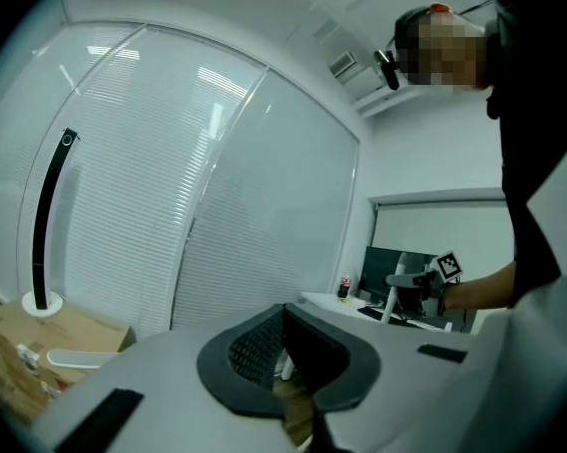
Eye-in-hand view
Input: Give the depth of the surface at (173, 314) relative to the camera.
Output: approx. 0.66 m
Input: depth from camera for the surface at (333, 156)
Output: approx. 1.22 m
Input: Is it the surface at (383, 226) or the surface at (402, 246) that's farther from the camera?
Output: the surface at (383, 226)
Input: In the actual world, the surface at (402, 246) is how far from the surface at (333, 156)?
Output: approx. 1.02 m
Input: Guess how far the surface at (324, 282) is from the lens.
Output: approx. 1.18 m
Input: What distance separates the surface at (391, 187) from the camera?
Output: approx. 1.27 m
